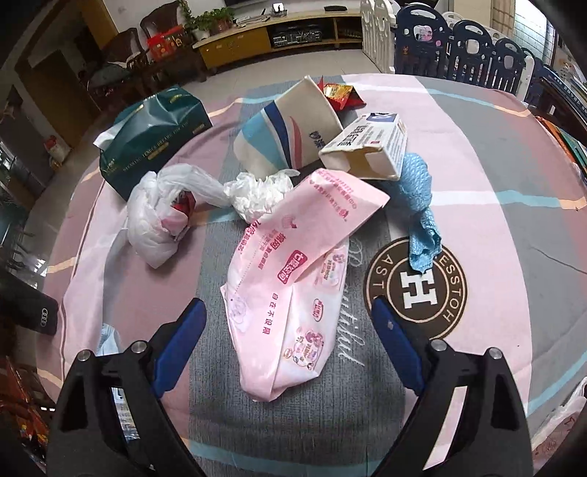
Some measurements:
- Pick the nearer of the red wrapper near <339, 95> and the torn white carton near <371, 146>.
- The torn white carton
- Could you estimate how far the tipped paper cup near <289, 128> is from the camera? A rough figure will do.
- About 15 cm
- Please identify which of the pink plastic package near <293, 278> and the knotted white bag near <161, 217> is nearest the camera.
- The pink plastic package
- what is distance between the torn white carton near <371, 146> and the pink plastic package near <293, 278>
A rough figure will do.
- About 8 cm
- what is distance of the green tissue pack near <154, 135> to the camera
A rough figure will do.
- About 22 cm
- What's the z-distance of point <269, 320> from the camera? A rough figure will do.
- About 11 cm
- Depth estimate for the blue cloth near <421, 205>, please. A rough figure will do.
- About 14 cm
